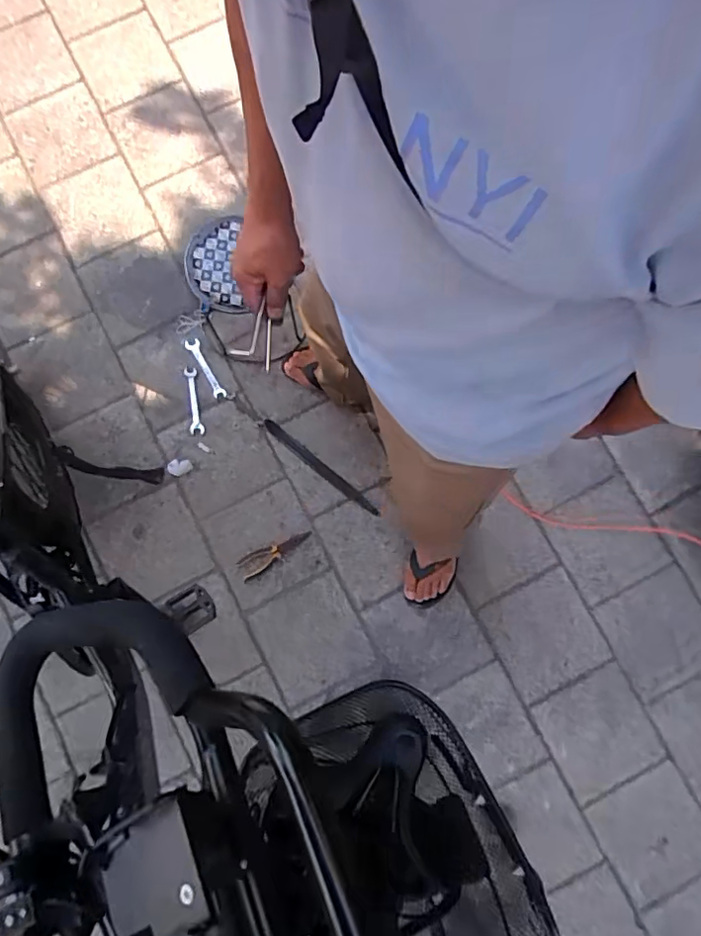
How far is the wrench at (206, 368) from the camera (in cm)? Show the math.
Edges: (189, 339), (221, 399)
Real span across the line of sight ≈ 17.6 cm
Span in pixels = √((221 − 189)² + (399 − 339)²) = 68 px
Focal length ≈ 560 px
Distance = focal length × real span ÷ span in pixels = 560 × 17.6 ÷ 68 = 144.9 cm
